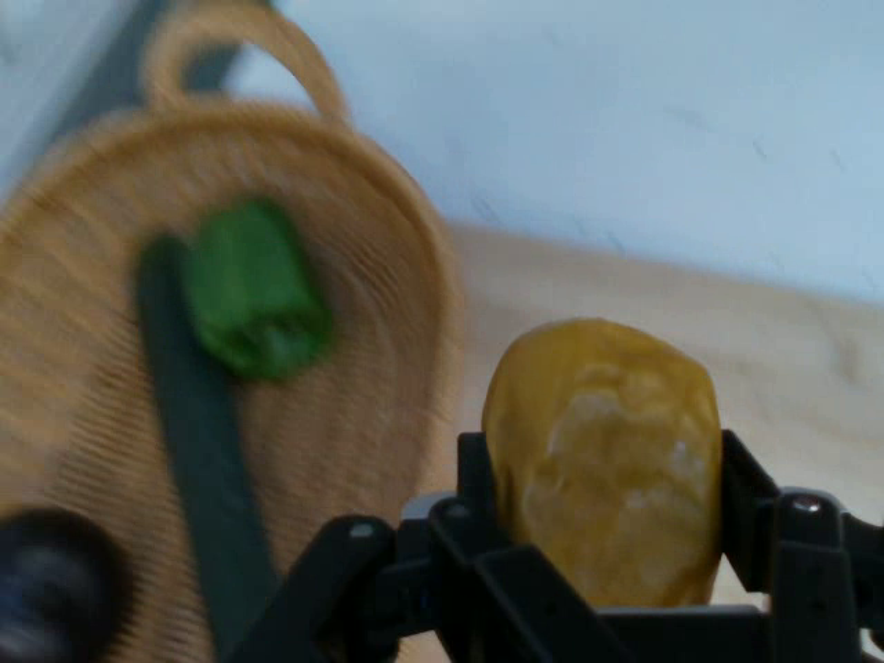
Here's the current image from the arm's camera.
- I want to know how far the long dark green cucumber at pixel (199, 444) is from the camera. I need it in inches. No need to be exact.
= 16
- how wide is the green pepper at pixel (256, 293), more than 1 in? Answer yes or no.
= yes
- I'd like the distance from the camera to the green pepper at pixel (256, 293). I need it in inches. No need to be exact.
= 16
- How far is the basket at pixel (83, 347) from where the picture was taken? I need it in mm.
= 477
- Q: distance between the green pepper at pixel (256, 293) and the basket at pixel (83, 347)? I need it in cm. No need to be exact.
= 14
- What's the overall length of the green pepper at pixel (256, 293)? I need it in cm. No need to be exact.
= 9
